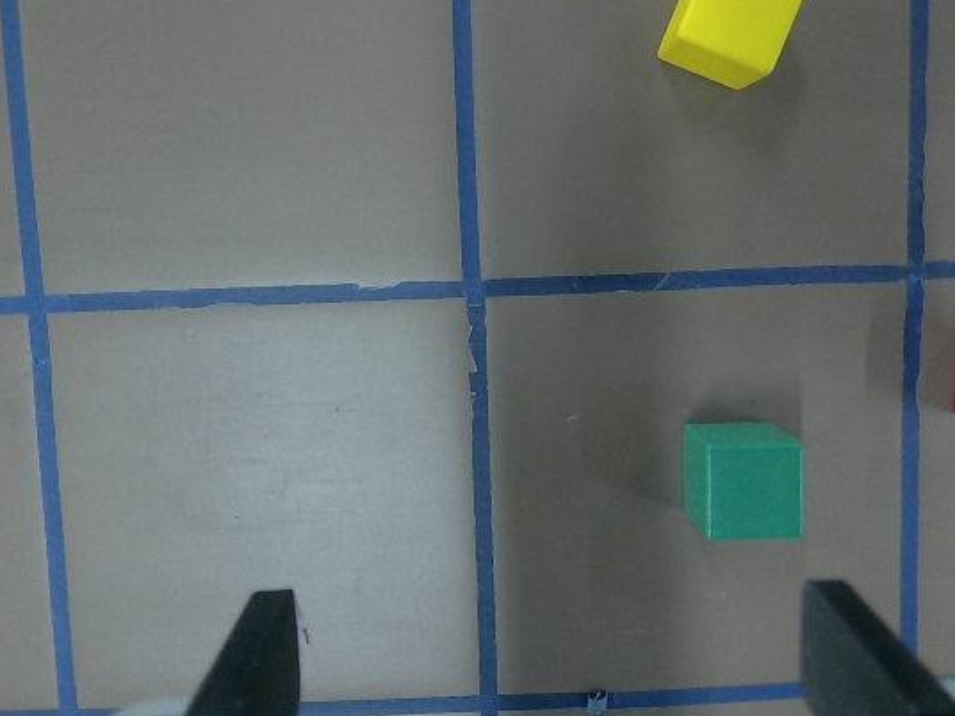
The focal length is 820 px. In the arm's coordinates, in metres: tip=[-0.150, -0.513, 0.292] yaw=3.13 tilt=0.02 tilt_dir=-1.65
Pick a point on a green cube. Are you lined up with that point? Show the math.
Green cube: at (742, 465)
Going straight down, the gripper lands at: (500, 367)
Gap right in the picture ≈ 0.119 m
Gap up in the picture ≈ -0.044 m
Picture right, in the arm's axes = (cos(yaw), sin(yaw)) = (cos(3.13), sin(3.13)) = (-1.000, 0.012)
Picture up, in the arm's axes = (-sin(yaw), cos(yaw)) = (-0.012, -1.000)
Move = gap right * picture right + gap up * picture up = 0.119 * (-1.000, 0.012) + (-0.044) * (-0.012, -1.000) = (-0.118, 0.045) m
Goal = tip + move = (-0.150, -0.513) + (-0.118, 0.045) = (-0.268, -0.468) m
Length of the move = sqrt((-0.118)^2 + 0.045^2) = 0.126 m
Lined up (within 0.02 m)? 0.126 >= 0.02, so no
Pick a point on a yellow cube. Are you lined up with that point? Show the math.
Yellow cube: at (742, 0)
Going straight down, the gripper lands at: (500, 367)
Gap right in the picture ≈ 0.114 m
Gap up in the picture ≈ 0.181 m
Picture right, in the arm's axes = (cos(yaw), sin(yaw)) = (cos(3.13), sin(3.13)) = (-1.000, 0.012)
Picture up, in the arm's axes = (-sin(yaw), cos(yaw)) = (-0.012, -1.000)
Move = gap right * picture right + gap up * picture up = 0.114 * (-1.000, 0.012) + 0.181 * (-0.012, -1.000) = (-0.116, -0.180) m
Goal = tip + move = (-0.150, -0.513) + (-0.116, -0.180) = (-0.266, -0.693) m
Length of the move = sqrt((-0.116)^2 + (-0.180)^2) = 0.214 m
Lined up (within 0.02 m)? 0.214 >= 0.02, so no
